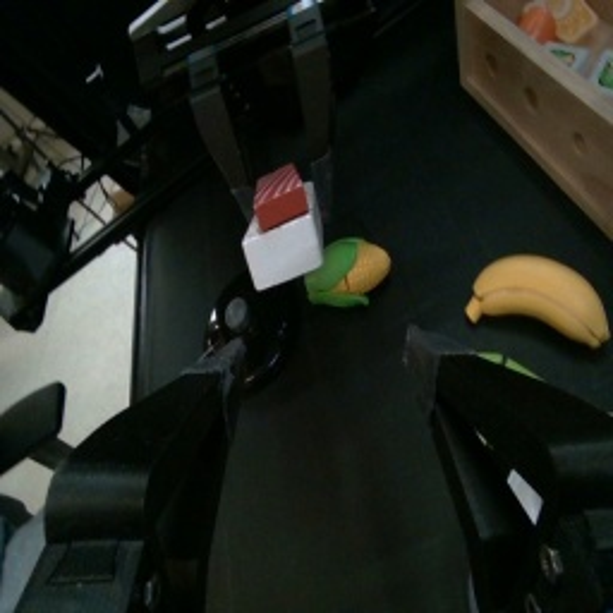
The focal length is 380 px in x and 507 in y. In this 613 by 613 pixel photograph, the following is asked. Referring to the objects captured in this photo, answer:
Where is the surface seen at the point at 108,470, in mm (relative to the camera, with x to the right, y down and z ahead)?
(-38, 24, 73)

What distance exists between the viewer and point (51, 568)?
68 millimetres

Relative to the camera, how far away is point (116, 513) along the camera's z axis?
2.75 inches

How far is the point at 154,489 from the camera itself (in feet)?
0.243

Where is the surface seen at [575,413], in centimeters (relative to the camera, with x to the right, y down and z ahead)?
(5.9, 1.7, 8.1)

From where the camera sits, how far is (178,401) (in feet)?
0.319

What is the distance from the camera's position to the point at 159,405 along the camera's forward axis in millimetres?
95

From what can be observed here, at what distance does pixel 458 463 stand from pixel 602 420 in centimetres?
4.2

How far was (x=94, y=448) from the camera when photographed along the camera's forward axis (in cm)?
7.8

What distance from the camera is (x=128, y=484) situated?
0.071m

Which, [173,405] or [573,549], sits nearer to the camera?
[573,549]

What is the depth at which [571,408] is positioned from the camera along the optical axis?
83mm

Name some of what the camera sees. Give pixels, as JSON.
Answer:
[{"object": "sushi", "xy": [278, 223]}]

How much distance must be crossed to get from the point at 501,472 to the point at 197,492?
9.0cm

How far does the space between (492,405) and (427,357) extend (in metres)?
0.036
